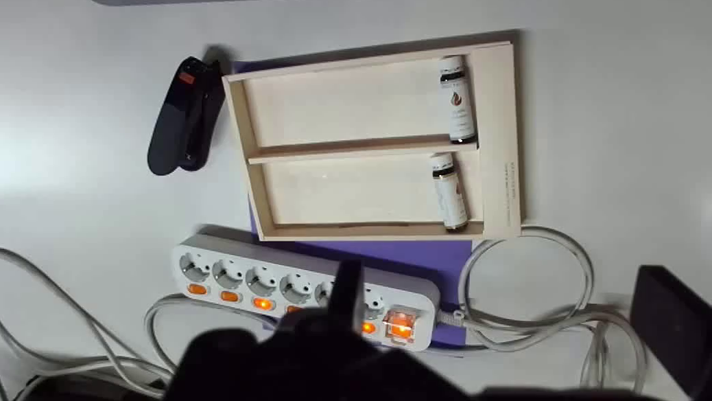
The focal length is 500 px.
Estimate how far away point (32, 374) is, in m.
0.780
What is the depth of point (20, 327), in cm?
75.0
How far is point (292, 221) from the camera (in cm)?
57.9
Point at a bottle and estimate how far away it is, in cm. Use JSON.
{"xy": [455, 84], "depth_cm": 46.4}
